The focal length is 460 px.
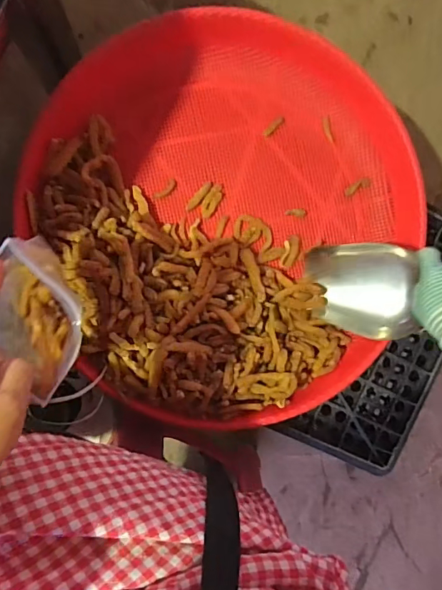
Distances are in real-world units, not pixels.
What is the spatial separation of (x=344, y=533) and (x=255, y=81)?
0.833m

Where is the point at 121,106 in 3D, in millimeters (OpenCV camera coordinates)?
(-127, -236, 606)

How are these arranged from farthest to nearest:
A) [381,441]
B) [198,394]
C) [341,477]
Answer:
[341,477]
[381,441]
[198,394]

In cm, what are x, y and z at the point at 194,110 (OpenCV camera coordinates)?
(-3.5, -23.6, 62.1)

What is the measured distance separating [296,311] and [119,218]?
0.257m

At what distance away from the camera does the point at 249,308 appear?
1.964ft

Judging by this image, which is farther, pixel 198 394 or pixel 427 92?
pixel 427 92

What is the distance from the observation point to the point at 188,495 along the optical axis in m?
0.398

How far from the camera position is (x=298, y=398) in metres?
0.595

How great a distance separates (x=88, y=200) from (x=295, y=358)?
32.5cm

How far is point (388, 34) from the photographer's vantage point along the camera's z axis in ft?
3.044

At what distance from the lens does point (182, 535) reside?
1.159 ft

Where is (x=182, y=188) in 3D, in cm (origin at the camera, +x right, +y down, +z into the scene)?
(-5.1, -13.7, 62.5)

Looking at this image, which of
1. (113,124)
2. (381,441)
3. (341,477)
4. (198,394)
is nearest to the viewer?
(198,394)

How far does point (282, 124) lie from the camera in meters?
0.639

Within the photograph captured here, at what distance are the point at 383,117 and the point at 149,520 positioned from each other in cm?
54.6

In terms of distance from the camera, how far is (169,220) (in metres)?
0.620

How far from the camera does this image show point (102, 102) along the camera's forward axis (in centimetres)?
59.8

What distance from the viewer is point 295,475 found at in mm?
892

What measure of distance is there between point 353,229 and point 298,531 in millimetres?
601

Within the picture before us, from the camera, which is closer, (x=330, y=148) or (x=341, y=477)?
(x=330, y=148)

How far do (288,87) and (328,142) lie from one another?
89 millimetres

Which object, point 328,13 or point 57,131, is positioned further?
point 328,13
